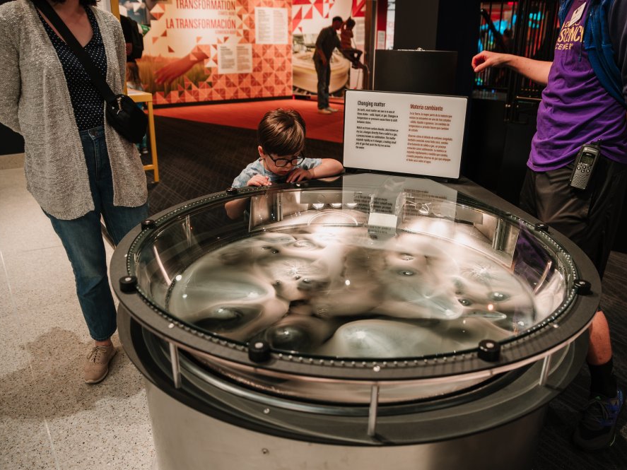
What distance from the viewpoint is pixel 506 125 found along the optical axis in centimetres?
453

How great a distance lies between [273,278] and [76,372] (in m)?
1.45

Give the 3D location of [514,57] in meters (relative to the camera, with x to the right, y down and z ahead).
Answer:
(0.84, -0.74, 2.16)

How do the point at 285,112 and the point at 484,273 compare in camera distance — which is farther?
the point at 285,112

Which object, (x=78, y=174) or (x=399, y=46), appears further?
(x=399, y=46)

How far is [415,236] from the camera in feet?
5.43

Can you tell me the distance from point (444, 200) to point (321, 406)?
37.8 inches

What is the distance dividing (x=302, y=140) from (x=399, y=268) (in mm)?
802

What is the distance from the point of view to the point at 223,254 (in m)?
1.59

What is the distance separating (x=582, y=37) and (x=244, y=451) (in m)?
1.61

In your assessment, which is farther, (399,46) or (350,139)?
(399,46)

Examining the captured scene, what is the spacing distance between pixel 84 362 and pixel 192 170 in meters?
3.67

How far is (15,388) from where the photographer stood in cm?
225

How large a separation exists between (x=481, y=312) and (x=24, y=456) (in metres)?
1.70

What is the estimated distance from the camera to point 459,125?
1964 mm

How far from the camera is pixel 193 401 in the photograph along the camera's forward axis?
3.49ft

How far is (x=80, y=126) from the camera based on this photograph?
196 cm

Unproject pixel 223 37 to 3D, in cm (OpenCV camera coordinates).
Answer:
(-197, -429, 1125)

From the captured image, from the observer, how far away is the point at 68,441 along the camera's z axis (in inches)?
76.8

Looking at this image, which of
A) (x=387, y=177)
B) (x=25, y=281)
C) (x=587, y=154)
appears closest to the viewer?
(x=587, y=154)

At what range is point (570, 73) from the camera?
175 centimetres

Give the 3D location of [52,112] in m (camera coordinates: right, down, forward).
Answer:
(-0.93, -0.44, 1.84)

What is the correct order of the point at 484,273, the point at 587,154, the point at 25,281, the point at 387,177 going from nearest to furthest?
the point at 484,273
the point at 587,154
the point at 387,177
the point at 25,281
